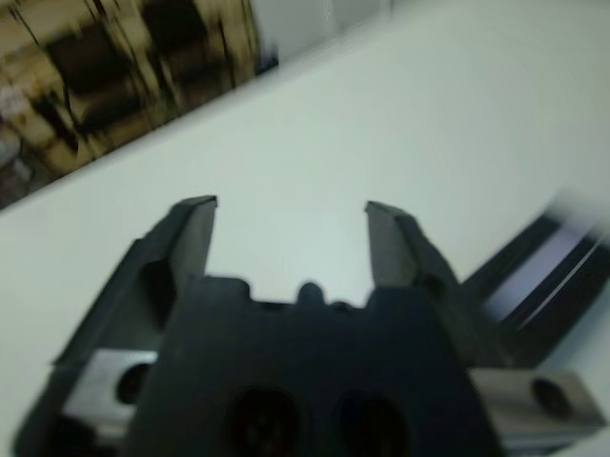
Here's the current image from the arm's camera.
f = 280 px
Nearer to camera: the spot at pixel (588, 69), or the spot at pixel (544, 168)? Reply in plain English.
Answer:
Going with the spot at pixel (544, 168).
i need the depth for the spot at pixel (123, 170)
[mm] Roughly is fine. Reply in plain English.
Answer:
The depth is 480 millimetres.
distance from camera to the spot at pixel (254, 193) in mm? Roughly is fine. Reply in plain English.
Answer:
It's about 340 millimetres away.
How far away does the spot at pixel (30, 304) sit from the point where this was shot in mm? Roughly is fine. Reply in plain English.
Answer:
Its depth is about 301 millimetres.
From the camera, how far is the spot at pixel (40, 87) in mm? Roughly is fine. Reply in plain English.
Answer:
It's roughly 2157 millimetres from the lens.
